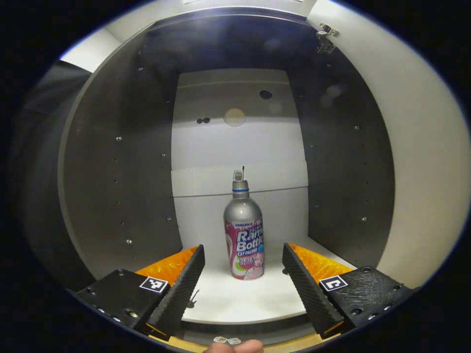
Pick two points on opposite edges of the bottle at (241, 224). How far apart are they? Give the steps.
True size ≈ 5.5 cm
Edge pixels: (224, 226), (262, 222)
Size in the image = √((262 - 224)² + (226 - 222)²) = 38 px
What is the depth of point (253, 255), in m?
0.212
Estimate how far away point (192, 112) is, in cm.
36.7
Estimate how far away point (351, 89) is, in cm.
17.0
